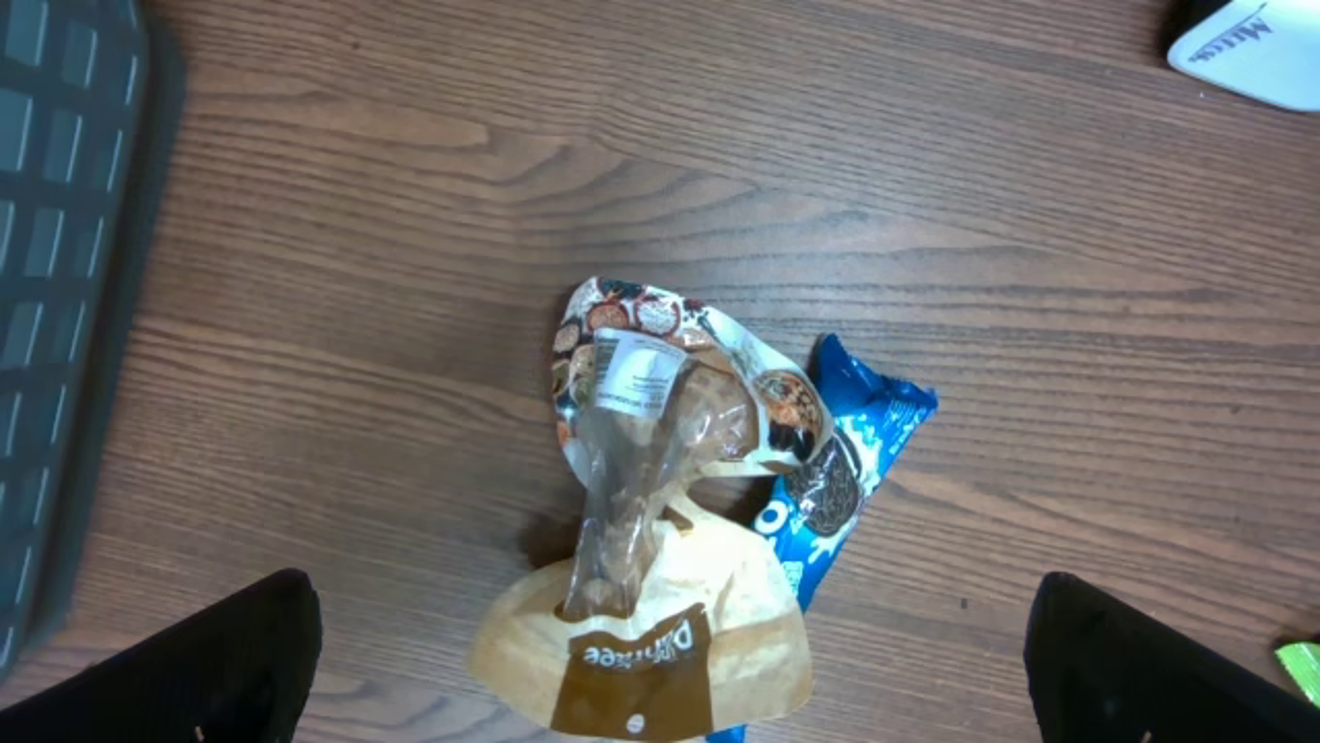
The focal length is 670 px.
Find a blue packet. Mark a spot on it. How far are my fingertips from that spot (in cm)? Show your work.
Where the fingertips would meet: at (656, 611), depth ~ 9.5 cm
Blue packet: at (881, 405), depth ~ 29.9 cm
Ahead = object depth - fingertip depth = 29.9 - 9.5 = 20.4 cm
Right of the fingertips ~ 9.8 cm
Down from the fingertips ~ -2.0 cm
Distance = sqrt(ahead**2 + right**2 + down**2) = sqrt(20.4**2 + 9.8**2 + (-2.0)**2) = 22.7 cm
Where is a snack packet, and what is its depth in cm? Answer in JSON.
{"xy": [640, 647], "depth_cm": 29.1}
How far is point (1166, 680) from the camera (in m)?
0.064
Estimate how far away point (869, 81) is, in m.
0.318
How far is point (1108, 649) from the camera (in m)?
0.072
